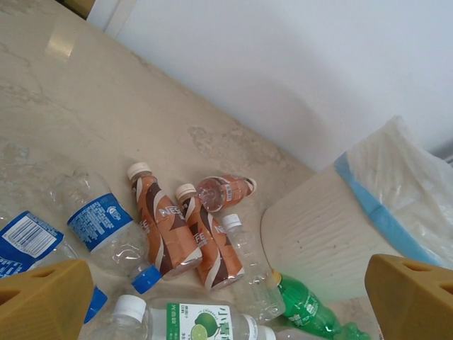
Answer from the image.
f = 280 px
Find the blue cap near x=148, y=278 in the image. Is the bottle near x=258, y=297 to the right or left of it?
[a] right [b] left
[a] right
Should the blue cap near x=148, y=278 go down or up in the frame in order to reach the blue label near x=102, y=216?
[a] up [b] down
[a] up
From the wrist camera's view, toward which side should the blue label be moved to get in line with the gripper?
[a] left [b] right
[b] right
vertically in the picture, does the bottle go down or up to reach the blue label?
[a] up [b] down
[a] up
